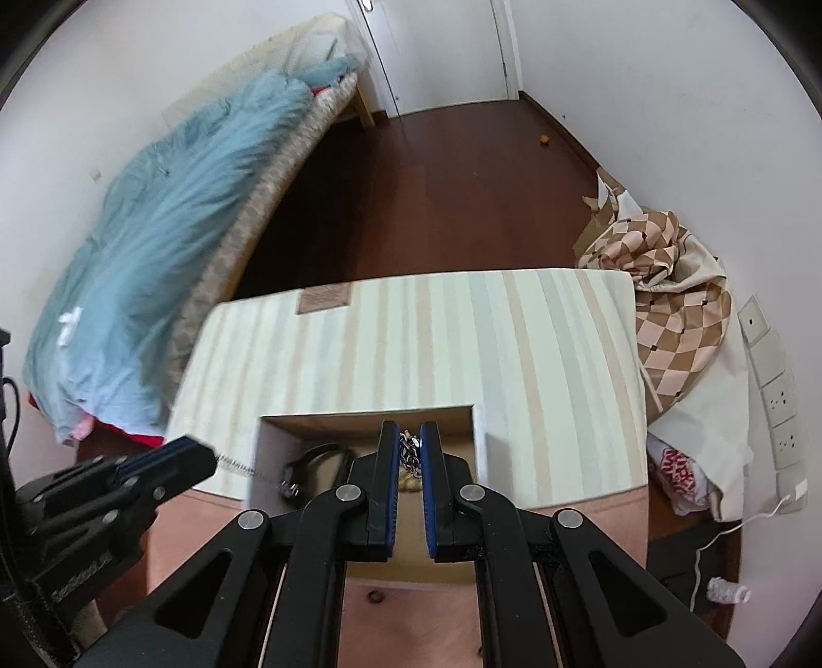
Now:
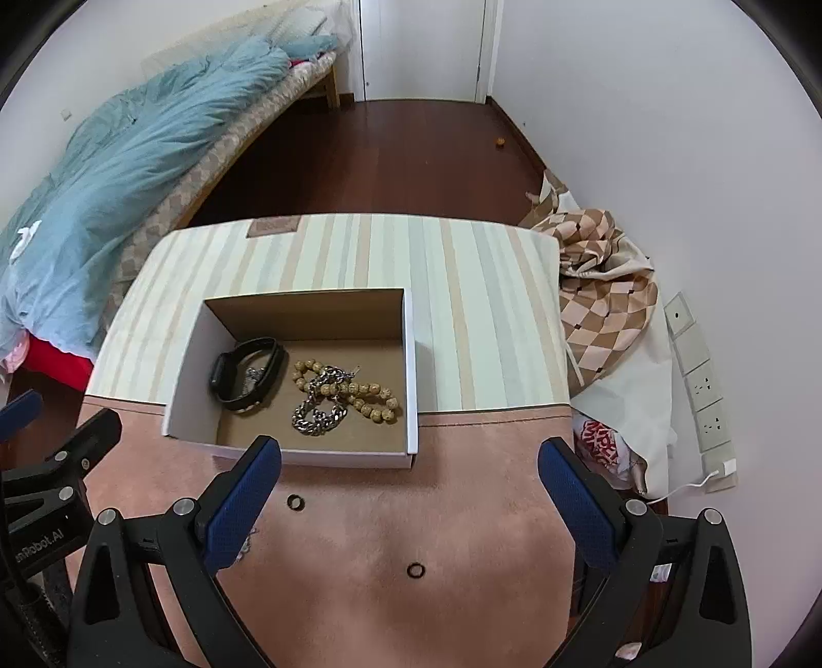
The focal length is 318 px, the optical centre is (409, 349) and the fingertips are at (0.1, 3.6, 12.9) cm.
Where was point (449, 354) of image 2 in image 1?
[524, 443]
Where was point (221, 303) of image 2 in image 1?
[280, 419]
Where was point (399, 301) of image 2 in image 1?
[468, 413]
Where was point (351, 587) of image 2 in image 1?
[425, 664]
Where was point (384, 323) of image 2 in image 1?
[453, 424]
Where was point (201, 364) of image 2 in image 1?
[269, 471]
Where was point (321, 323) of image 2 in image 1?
[387, 429]
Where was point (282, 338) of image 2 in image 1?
[348, 438]
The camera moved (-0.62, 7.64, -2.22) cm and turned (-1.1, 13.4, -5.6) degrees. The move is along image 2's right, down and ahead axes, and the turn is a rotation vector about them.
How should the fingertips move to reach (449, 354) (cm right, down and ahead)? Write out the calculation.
In image 1: (524, 443)
Lens distortion: too large to triangulate
Estimated depth: about 28.1 cm
Right of the camera = (x - centre x) * depth / focal length = (449 - 409) * 28.1 / 318 = 3.5 cm
Down from the camera = (y - centre y) * depth / focal length = (354 - 349) * 28.1 / 318 = 0.4 cm
From the fingertips = (right, down, depth) - fingertips = (3.5, 0.4, 28.1) - (0.1, 3.6, 12.9) = (3.4, -3.2, 15.2) cm
Between the fingers? no
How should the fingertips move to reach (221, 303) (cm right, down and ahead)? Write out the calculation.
In image 1: (280, 419)
Lens distortion: too large to triangulate
Estimated depth: about 23.0 cm
Right of the camera: about -15.7 cm
Down from the camera: about -3.8 cm
From the fingertips = (right, down, depth) - fingertips = (-15.7, -3.8, 23.0) - (0.1, 3.6, 12.9) = (-15.8, -7.4, 10.1) cm
Between the fingers? no
